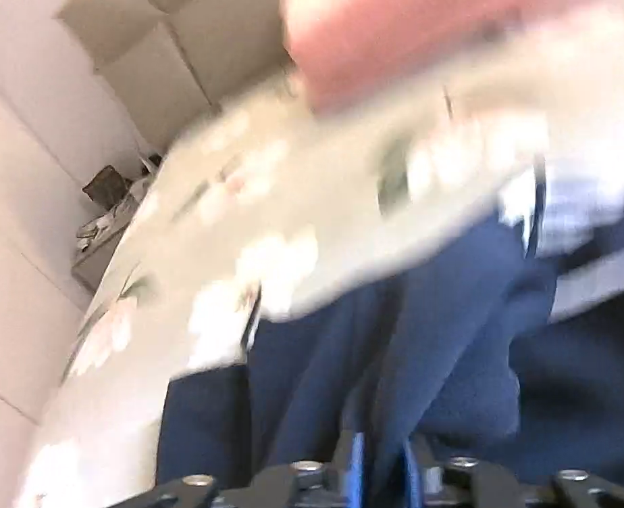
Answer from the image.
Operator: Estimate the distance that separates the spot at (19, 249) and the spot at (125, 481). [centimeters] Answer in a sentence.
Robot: The spot at (125, 481) lies at a distance from the spot at (19, 249) of about 134.6 cm.
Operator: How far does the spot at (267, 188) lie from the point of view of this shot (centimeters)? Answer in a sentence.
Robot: The spot at (267, 188) has a depth from the camera of 83.1 cm.
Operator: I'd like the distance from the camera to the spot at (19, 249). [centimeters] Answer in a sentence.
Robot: Measured from the camera, the spot at (19, 249) is 152.8 cm away.
